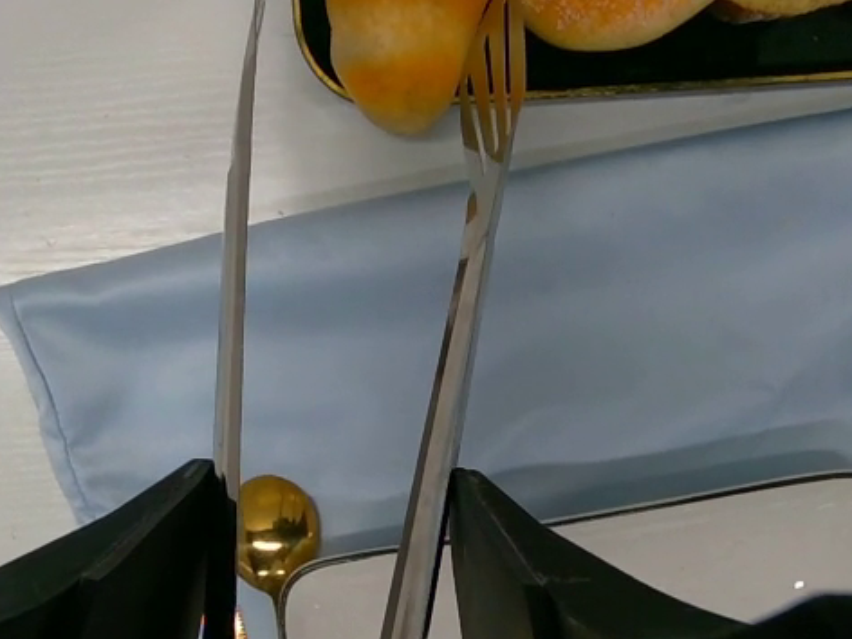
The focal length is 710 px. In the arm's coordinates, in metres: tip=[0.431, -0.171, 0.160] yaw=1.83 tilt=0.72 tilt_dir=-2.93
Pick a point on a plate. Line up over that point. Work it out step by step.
Plate: at (847, 42)
Going straight down, the gripper lands at: (330, 385)
Error right in the picture ≈ 0.191 m
Error up in the picture ≈ 0.130 m
Picture right, in the arm's axes = (cos(yaw), sin(yaw)) = (cos(1.83), sin(1.83)) = (-0.256, 0.967)
Picture up, in the arm's axes = (-sin(yaw), cos(yaw)) = (-0.967, -0.256)
Move = error right × picture right + error up × picture up = 0.191 × (-0.256, 0.967) + 0.130 × (-0.967, -0.256) = (-0.175, 0.151) m
New position = tip + move = (0.431, -0.171) + (-0.175, 0.151) = (0.256, -0.020) m
Distance to move = √((-0.175)² + 0.151²) = 0.231 m
Lined up already (within 0.02 m)? 0.231 ≥ 0.02, so no
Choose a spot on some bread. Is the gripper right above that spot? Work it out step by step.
Bread: at (582, 4)
Going straight down, the gripper lands at: (330, 385)
Error right in the picture ≈ 0.081 m
Error up in the picture ≈ 0.130 m
Picture right, in the arm's axes = (cos(yaw), sin(yaw)) = (cos(1.83), sin(1.83)) = (-0.256, 0.967)
Picture up, in the arm's axes = (-sin(yaw), cos(yaw)) = (-0.967, -0.256)
Move = error right × picture right + error up × picture up = 0.081 × (-0.256, 0.967) + 0.130 × (-0.967, -0.256) = (-0.146, 0.045) m
New position = tip + move = (0.431, -0.171) + (-0.146, 0.045) = (0.285, -0.126) m
Distance to move = √((-0.146)² + 0.045²) = 0.153 m
Lined up (within 0.02 m)? 0.153 ≥ 0.02, so no
